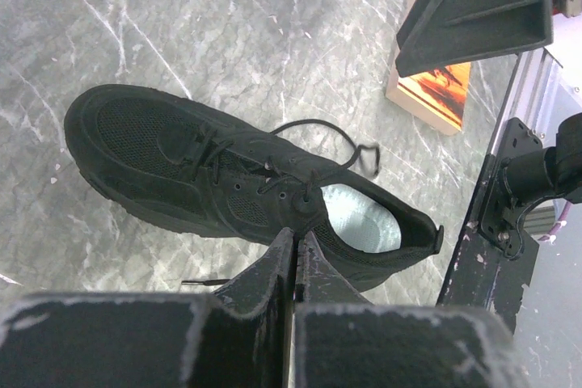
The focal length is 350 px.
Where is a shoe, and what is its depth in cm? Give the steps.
Position in the image: (201, 174)
Edge pixels: (65, 118), (442, 237)
Span in pixels = √((442 − 65)² + (237 − 118)²) = 395 px
Physical span ≈ 26.6 cm
Depth = focal length × physical span / span in pixels = 350 × 26.6 / 395 = 23.6 cm
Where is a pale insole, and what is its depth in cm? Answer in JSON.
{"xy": [365, 225], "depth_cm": 30.3}
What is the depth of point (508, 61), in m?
0.545
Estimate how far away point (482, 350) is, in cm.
3.1
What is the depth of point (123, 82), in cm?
29.0
